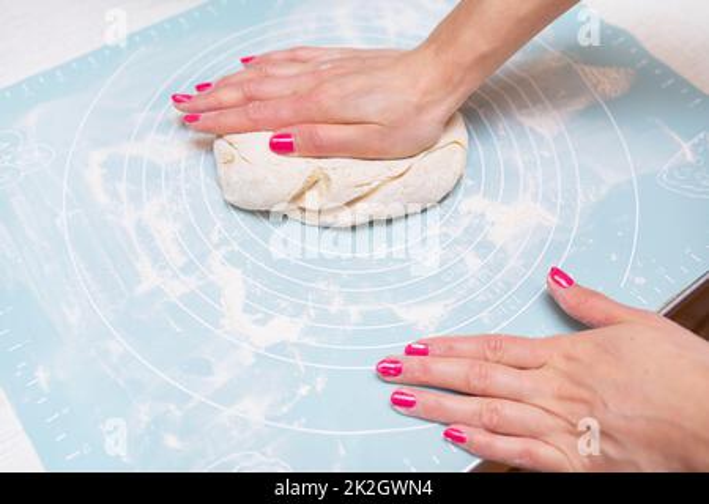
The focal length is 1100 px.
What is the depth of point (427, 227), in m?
0.705
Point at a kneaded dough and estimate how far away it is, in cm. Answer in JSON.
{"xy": [337, 180], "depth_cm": 68.1}
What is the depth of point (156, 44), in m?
0.780
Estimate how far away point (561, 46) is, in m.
0.787
